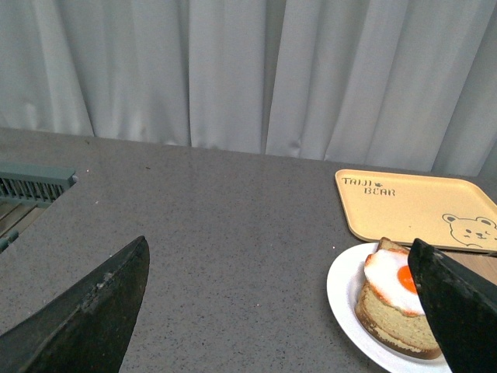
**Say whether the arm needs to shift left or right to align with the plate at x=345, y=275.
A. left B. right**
B. right

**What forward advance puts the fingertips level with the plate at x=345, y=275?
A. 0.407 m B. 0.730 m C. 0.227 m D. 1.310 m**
C. 0.227 m

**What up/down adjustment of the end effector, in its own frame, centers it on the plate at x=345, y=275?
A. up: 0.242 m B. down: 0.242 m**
B. down: 0.242 m

